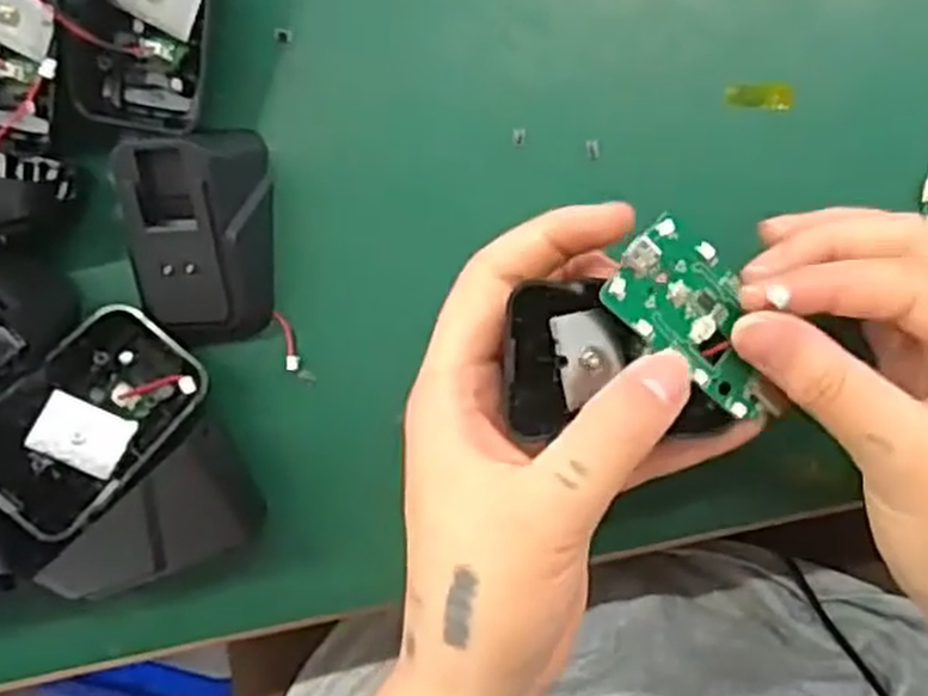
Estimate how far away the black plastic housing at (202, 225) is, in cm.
30.1
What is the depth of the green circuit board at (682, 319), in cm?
25.8
